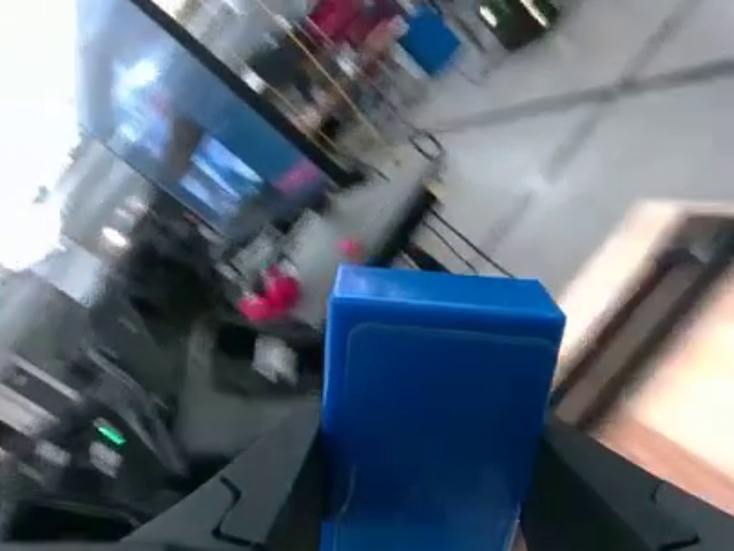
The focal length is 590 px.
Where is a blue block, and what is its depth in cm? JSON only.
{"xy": [443, 341], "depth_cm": 8.6}
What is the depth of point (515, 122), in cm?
396.3
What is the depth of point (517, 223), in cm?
306.5
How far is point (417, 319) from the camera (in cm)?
8.5
